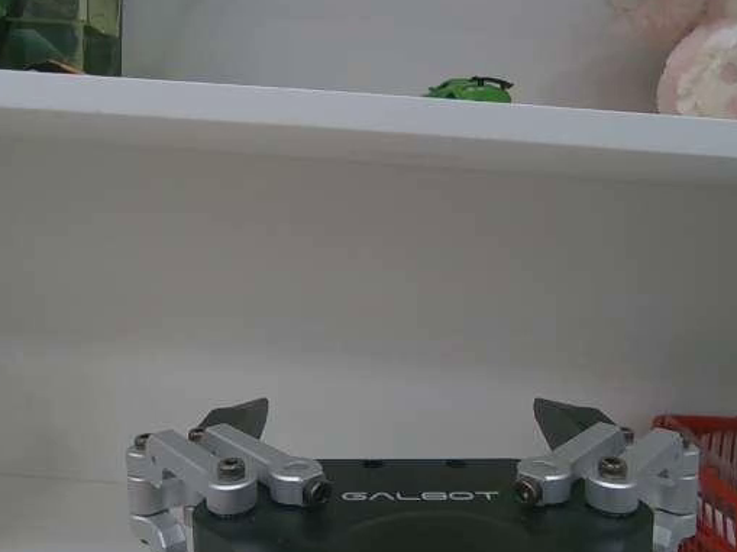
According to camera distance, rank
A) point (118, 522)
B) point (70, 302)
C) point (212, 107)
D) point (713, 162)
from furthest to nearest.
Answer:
1. point (70, 302)
2. point (118, 522)
3. point (713, 162)
4. point (212, 107)

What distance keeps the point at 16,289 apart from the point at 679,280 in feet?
2.031

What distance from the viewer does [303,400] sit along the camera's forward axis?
547 millimetres

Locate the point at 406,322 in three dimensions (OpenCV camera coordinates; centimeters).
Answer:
(3.5, 4.3, 53.2)

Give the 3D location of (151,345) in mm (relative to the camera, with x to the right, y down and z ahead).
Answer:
(-207, 66, 544)

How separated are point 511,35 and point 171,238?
0.355 m

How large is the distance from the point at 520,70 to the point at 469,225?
0.142 meters

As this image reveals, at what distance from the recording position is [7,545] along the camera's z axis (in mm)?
458

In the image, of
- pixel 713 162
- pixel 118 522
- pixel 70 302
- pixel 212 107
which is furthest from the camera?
pixel 70 302

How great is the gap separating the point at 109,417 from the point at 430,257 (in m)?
0.347

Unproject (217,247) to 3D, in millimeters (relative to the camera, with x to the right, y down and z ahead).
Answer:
(-139, -27, 529)

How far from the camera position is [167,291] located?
0.536 metres

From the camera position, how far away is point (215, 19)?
502 mm

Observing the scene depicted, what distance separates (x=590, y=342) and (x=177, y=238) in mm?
395

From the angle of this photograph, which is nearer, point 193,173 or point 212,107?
point 212,107

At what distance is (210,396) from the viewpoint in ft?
1.800

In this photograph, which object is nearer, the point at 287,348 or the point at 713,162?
the point at 713,162

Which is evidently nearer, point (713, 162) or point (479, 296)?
point (713, 162)

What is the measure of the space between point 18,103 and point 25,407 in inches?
15.15

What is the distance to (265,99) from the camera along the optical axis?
0.905 feet

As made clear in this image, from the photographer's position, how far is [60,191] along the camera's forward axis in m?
0.526

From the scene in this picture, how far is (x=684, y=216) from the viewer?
51.0 cm

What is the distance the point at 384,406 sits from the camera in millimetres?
544
